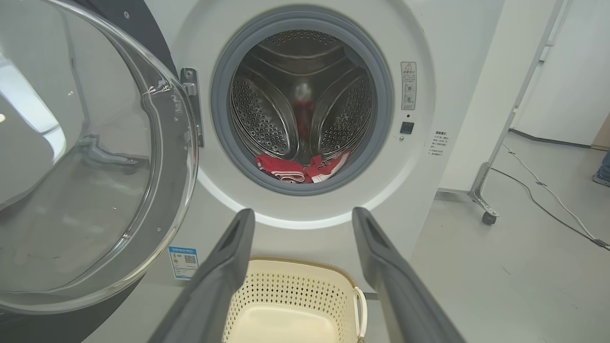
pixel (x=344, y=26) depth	0.408 m
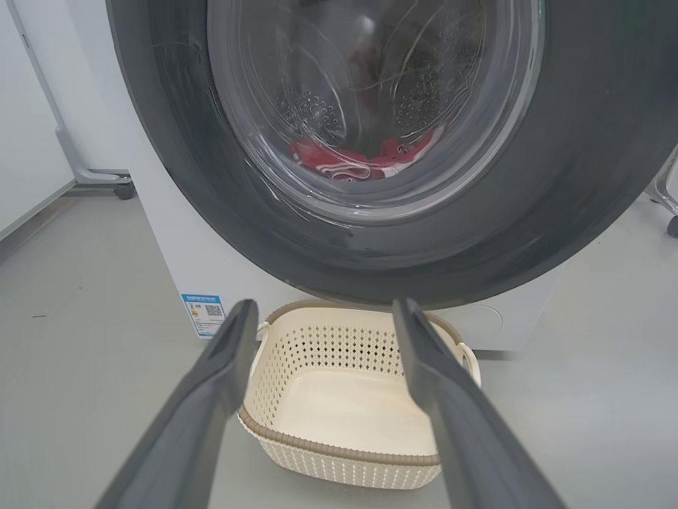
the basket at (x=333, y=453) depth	0.343 m
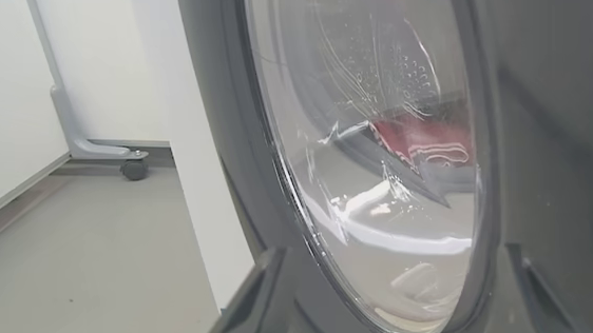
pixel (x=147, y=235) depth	1.121 m
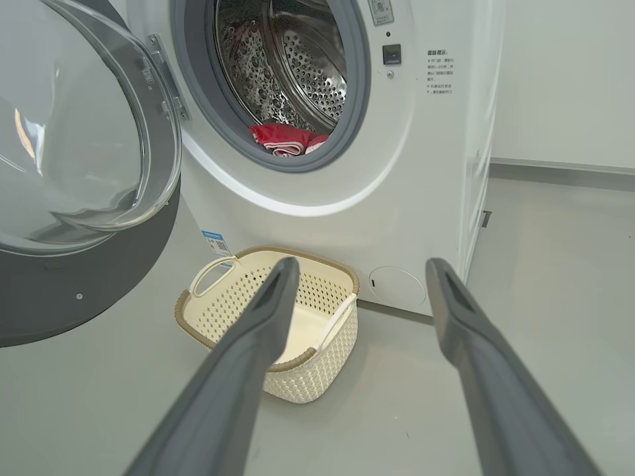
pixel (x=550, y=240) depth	0.765 m
